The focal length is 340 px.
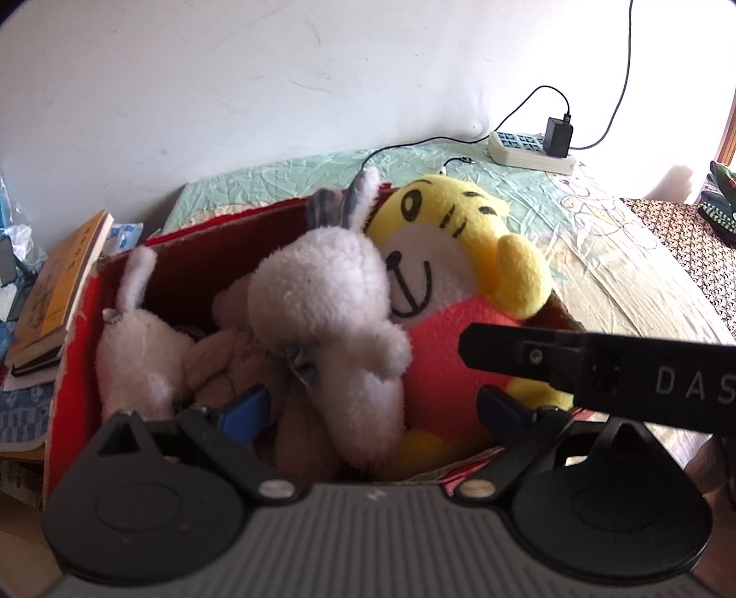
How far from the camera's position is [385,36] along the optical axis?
0.422 metres

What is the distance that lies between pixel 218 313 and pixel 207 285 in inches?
1.33

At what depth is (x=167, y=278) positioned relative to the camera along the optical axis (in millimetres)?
217

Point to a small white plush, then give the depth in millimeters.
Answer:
(138,350), 156 millimeters

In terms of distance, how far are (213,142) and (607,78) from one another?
2.722ft

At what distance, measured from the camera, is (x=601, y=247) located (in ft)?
1.283

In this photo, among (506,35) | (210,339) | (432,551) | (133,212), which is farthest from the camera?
(133,212)

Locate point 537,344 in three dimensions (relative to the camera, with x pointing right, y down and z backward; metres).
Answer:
(0.049, 0.012, -0.099)

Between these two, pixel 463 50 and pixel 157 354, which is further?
pixel 463 50

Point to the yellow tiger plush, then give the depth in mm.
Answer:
(460,276), 169 mm

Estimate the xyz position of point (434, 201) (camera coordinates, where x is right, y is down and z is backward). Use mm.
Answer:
(29, -55, -173)

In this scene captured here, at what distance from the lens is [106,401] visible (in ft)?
0.471

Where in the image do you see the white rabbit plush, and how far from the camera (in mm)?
(331, 313), 149 mm

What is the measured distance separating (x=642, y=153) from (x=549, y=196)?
57.8cm

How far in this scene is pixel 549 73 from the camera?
0.504 m

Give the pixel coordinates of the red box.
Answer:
[74,341]

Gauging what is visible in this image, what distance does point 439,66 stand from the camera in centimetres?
47.8

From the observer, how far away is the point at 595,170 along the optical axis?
701mm

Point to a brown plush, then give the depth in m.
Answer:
(230, 350), 0.187 m

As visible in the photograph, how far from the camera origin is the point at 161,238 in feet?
0.670

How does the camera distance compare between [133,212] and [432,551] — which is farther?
[133,212]

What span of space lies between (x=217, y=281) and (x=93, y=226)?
14.55 inches
